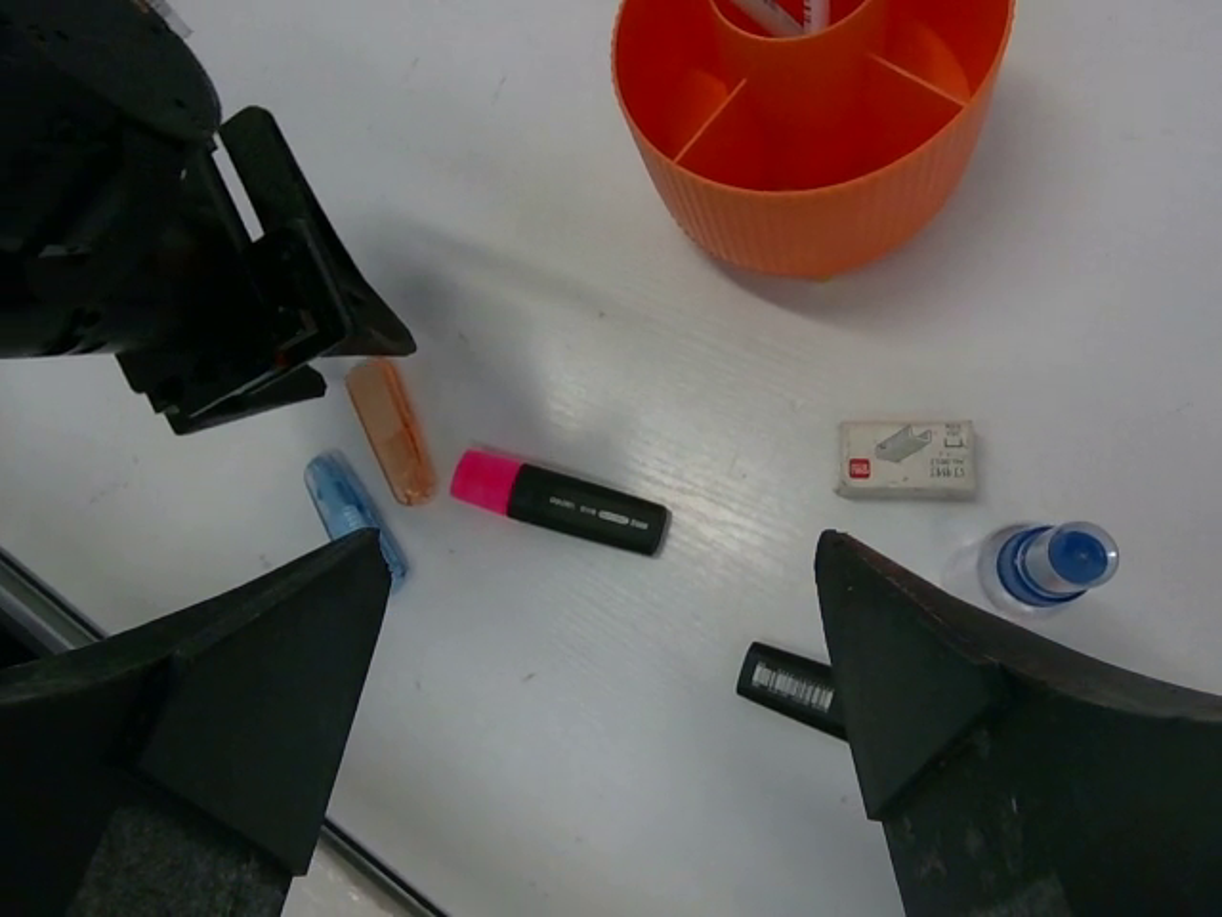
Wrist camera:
From this photo, how wide is the pink highlighter at [564, 507]?
2.6 cm.
How long do you think the pink highlighter at [564, 507] is?
10.9 cm.
